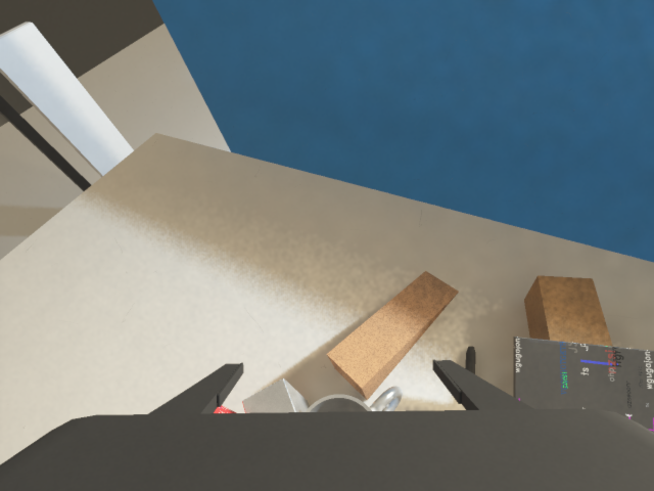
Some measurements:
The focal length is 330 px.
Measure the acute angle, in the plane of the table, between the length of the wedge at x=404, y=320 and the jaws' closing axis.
roughly 44 degrees

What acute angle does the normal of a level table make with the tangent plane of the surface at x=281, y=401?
roughly 90 degrees

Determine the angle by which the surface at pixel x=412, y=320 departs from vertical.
roughly 73 degrees

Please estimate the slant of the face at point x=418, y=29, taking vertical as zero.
roughly 0 degrees

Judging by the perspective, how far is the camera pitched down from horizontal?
roughly 51 degrees

